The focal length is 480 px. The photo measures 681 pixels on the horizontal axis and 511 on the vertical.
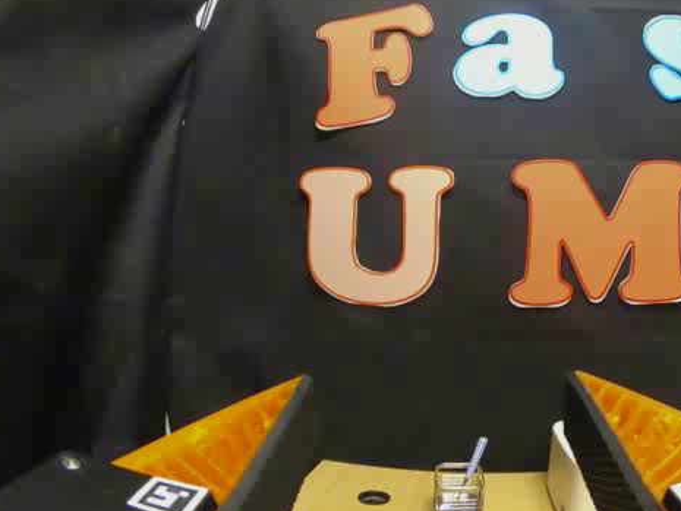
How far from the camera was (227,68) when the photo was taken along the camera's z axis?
1.030 metres

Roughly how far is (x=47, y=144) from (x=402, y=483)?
0.886 m

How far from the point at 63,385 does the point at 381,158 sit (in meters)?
0.782

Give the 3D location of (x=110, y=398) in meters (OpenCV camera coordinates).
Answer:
(-0.445, 0.321, 0.800)

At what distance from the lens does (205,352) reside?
970 millimetres

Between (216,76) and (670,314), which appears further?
(216,76)

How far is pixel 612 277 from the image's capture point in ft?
2.509

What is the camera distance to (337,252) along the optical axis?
91.3cm

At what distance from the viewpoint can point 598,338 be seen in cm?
76.7

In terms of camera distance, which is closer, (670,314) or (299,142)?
(670,314)

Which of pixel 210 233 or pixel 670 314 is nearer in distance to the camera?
pixel 670 314

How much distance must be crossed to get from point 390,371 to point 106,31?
90.8 centimetres

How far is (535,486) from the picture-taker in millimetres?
709

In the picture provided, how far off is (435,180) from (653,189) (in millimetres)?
423

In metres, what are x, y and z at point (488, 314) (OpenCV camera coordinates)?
(0.258, 0.126, 0.827)

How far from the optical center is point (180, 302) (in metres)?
0.993

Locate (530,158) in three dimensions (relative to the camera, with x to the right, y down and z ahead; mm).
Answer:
(352, -203, 827)

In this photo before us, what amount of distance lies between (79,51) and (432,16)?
29.68 inches

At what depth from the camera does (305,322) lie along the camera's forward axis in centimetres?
92.2

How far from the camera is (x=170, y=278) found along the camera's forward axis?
3.274ft

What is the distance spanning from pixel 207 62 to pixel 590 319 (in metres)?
1.059
